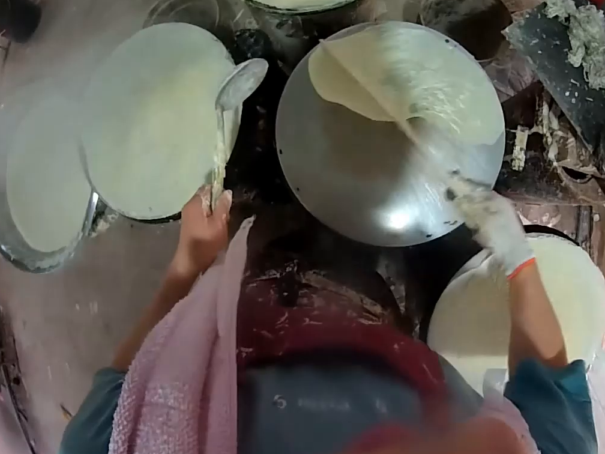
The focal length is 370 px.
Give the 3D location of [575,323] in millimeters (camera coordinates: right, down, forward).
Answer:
(543, 207, 580)

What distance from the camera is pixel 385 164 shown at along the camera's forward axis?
1.910ft

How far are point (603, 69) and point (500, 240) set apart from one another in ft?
1.421

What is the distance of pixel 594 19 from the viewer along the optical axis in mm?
449

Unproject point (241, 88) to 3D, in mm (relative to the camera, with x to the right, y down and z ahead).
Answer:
(-94, -201, 513)

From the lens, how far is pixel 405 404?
25.1 cm

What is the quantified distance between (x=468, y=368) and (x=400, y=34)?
0.598 metres

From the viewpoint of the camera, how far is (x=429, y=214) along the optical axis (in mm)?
584

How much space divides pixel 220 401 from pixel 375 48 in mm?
564

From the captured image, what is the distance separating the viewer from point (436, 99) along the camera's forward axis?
557 mm

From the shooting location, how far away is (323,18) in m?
0.698

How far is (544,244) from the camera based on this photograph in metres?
0.544

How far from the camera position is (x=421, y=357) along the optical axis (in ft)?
1.093

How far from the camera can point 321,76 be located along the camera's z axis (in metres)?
0.563

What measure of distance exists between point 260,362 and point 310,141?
16.00 inches

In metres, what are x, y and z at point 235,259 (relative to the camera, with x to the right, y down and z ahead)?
(-0.059, 0.029, 0.320)

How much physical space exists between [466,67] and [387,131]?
0.188m

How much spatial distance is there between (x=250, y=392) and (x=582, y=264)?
626 millimetres
